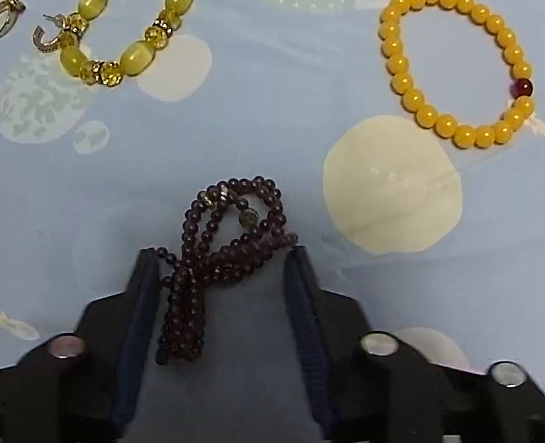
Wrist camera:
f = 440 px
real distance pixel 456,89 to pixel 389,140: 3.3 centimetres.
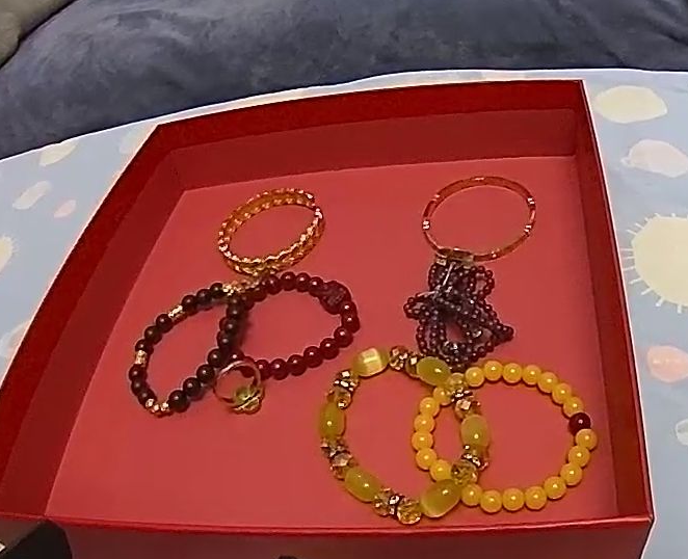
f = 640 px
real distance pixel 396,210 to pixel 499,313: 9.2 centimetres.
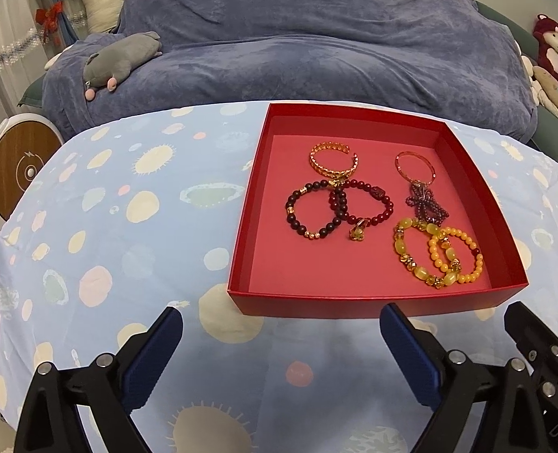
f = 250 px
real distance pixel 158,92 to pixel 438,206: 89.9 centimetres.
